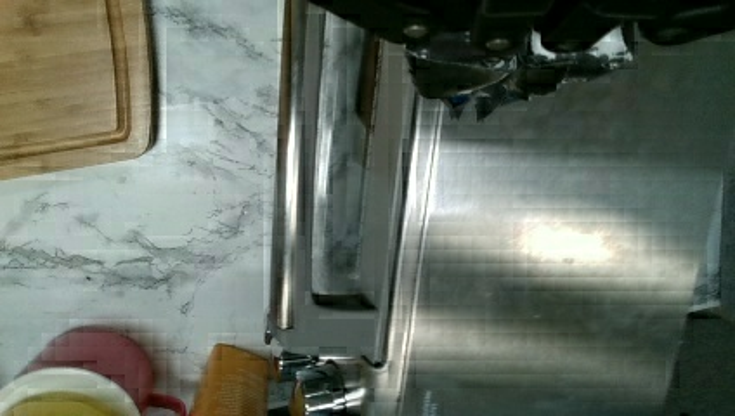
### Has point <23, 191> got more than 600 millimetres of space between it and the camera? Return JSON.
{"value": false}

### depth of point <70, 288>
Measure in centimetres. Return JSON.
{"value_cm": 45.1}

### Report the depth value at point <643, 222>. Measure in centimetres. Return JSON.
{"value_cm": 29.6}

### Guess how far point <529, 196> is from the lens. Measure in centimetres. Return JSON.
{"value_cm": 28.1}

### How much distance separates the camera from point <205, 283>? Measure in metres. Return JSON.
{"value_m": 0.472}

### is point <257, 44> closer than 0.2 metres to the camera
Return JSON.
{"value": false}

